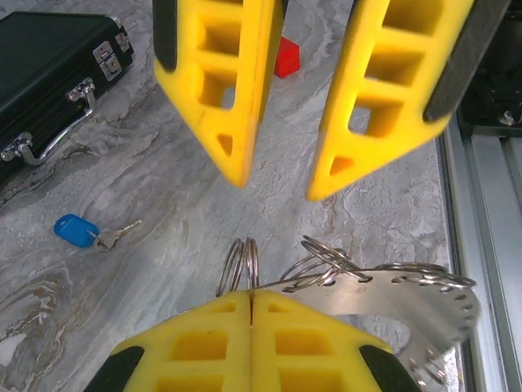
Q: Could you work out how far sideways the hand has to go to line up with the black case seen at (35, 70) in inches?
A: left by 8.8
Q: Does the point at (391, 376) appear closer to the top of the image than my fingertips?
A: no
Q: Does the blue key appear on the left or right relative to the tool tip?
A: left
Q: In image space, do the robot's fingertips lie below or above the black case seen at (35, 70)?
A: below
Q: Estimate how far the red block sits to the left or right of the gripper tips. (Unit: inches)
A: right by 1.7
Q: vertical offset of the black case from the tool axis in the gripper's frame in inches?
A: up by 0.9
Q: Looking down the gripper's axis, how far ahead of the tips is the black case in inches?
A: 11.8
